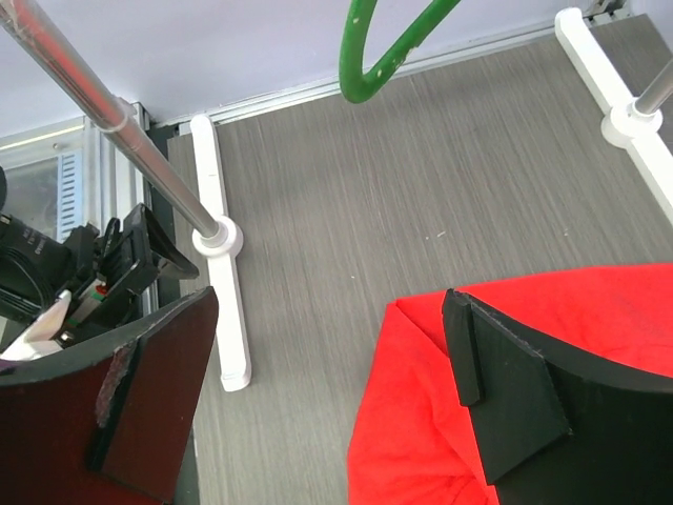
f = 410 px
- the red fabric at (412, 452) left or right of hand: Right.
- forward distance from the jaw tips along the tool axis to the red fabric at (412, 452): 2.8 cm.
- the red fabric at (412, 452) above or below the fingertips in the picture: Below.
